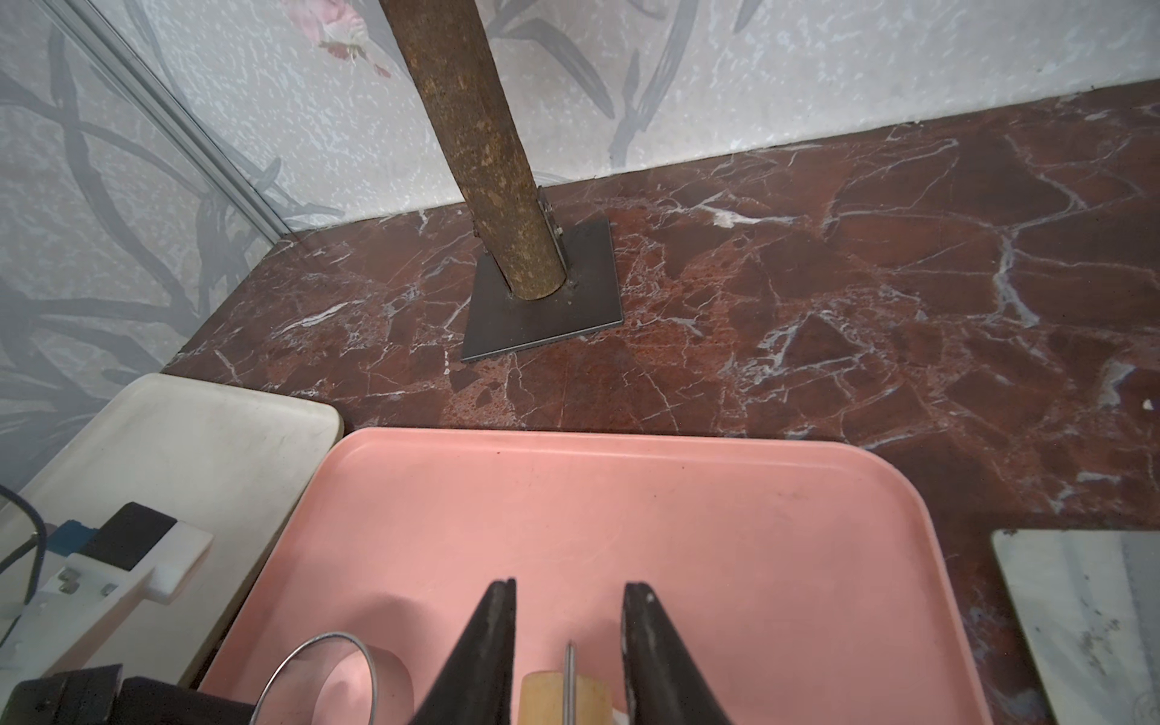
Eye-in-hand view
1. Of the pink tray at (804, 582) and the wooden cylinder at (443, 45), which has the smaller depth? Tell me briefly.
The pink tray is closer to the camera.
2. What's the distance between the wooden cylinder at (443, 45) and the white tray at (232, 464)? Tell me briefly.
~36.5 cm
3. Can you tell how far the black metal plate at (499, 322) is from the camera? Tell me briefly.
36.5 cm from the camera.
